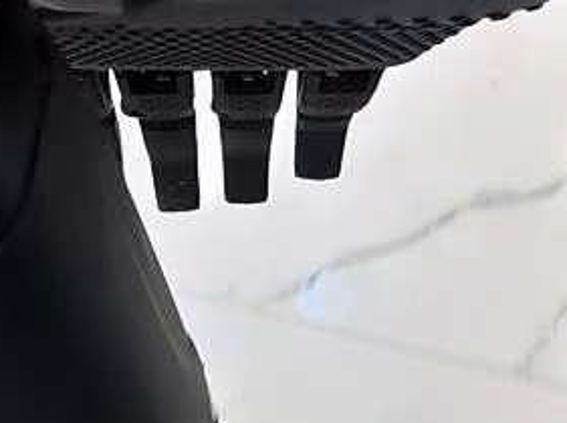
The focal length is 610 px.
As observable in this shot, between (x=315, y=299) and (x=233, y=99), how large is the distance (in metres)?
0.44

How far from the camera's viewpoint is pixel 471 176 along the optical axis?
0.60m

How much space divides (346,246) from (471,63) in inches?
8.57

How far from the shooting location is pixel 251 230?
0.58 metres

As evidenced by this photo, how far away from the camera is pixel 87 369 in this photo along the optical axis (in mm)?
66

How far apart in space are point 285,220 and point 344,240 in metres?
0.06

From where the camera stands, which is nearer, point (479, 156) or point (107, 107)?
point (107, 107)

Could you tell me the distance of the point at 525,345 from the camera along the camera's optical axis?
57.7 cm

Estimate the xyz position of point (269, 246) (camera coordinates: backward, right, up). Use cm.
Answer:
(-58.1, -1.4, -3.3)

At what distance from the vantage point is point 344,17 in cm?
7.2

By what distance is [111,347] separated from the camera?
0.225 feet

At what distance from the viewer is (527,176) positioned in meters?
0.59

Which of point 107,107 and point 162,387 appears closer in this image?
point 162,387

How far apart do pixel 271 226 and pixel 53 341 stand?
1.714 feet

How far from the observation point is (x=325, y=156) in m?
0.19

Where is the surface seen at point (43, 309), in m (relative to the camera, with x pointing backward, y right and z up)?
(-0.061, -0.024, -0.010)

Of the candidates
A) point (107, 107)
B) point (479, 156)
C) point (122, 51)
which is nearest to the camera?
point (122, 51)

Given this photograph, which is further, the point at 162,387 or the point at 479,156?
the point at 479,156

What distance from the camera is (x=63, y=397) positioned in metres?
0.07

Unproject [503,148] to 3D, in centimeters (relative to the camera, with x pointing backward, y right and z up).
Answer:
(-59.7, 20.5, 6.1)

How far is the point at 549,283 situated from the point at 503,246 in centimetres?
4.8

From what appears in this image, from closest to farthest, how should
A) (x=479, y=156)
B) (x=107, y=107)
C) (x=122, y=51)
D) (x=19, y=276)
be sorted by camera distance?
(x=19, y=276) < (x=122, y=51) < (x=107, y=107) < (x=479, y=156)

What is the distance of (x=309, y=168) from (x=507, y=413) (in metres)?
0.45
